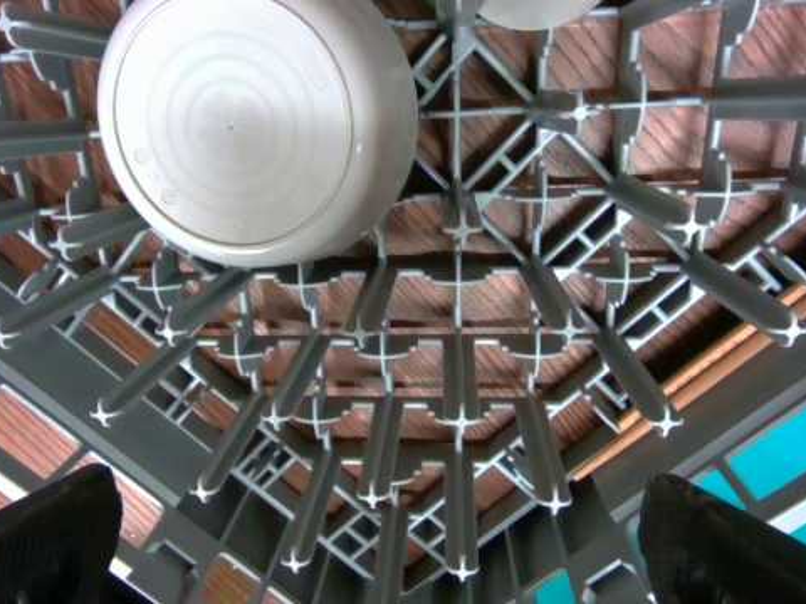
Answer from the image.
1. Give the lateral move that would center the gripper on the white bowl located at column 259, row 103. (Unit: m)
0.039 m to the left.
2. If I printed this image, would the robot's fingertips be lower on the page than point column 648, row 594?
No.
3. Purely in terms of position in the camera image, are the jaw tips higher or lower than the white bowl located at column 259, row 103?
Lower.
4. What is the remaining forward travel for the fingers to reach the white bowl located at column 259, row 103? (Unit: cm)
11.3 cm.
